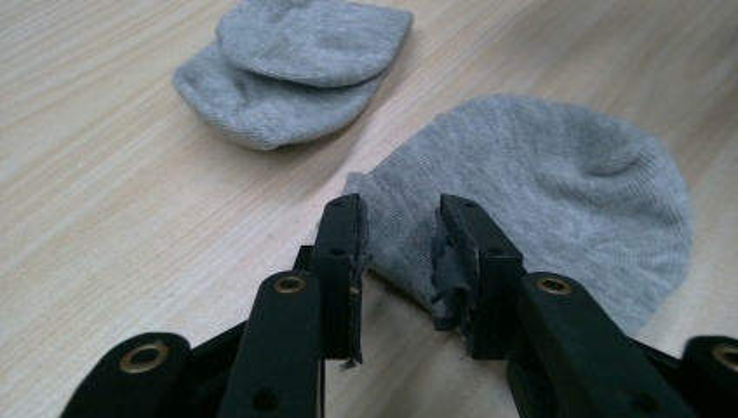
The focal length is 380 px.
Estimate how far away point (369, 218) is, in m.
0.102
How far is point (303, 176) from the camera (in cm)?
13.5
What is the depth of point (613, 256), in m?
0.098
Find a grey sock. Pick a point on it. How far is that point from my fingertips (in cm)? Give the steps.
Where the fingertips would meet: at (401, 234), depth ≈ 11.4 cm
Grey sock: at (314, 42), depth ≈ 16.0 cm
Ahead = object depth - fingertip depth = 16.0 - 11.4 = 4.6 cm
Right of the fingertips ≈ -3.3 cm
Down from the fingertips ≈ -7.8 cm
Straight-line distance = sqrt(ahead^2 + right^2 + down^2) = sqrt(4.6^2 + (-3.3)^2 + (-7.8)^2) = 9.6 cm
